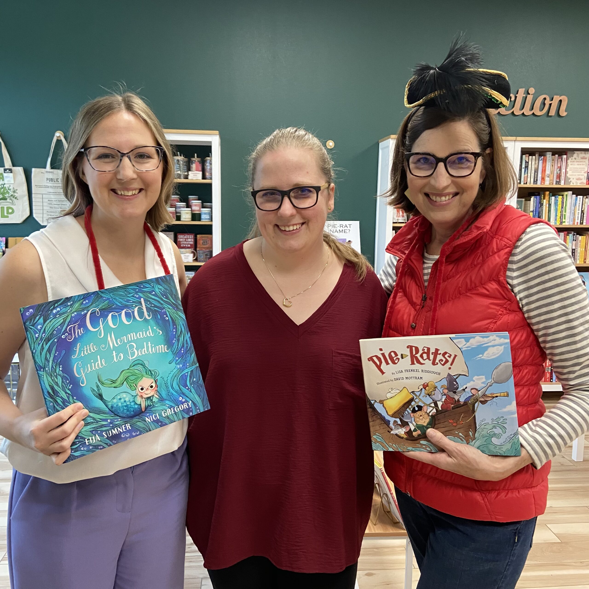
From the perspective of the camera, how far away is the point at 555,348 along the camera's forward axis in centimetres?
101

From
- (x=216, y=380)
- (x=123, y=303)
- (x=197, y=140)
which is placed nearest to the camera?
(x=123, y=303)

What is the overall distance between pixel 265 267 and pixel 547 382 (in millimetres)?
4274

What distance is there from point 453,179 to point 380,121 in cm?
387

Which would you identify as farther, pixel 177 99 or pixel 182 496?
pixel 177 99

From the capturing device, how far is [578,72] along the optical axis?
470cm

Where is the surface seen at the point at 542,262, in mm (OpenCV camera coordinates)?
(545, -71, 968)

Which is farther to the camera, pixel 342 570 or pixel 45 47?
pixel 45 47

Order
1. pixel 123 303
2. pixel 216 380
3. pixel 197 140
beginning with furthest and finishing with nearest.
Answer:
pixel 197 140 > pixel 216 380 > pixel 123 303

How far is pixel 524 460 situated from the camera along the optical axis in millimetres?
1014

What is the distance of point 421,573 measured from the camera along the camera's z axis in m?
1.18

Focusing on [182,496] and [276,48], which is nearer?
[182,496]

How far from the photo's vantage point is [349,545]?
125 cm

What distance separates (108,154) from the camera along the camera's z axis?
3.71 feet

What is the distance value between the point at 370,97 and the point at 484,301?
4.12 metres

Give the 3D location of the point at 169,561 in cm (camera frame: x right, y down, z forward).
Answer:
(-35, 74, 123)

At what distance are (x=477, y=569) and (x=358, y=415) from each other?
1.50ft

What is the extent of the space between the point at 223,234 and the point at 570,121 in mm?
3924

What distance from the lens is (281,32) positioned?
441 centimetres

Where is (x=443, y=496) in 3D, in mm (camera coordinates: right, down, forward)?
(367, 496, 1083)

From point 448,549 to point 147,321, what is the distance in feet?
3.06

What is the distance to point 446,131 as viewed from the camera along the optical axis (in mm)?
1086

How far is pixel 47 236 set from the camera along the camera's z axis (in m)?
1.10
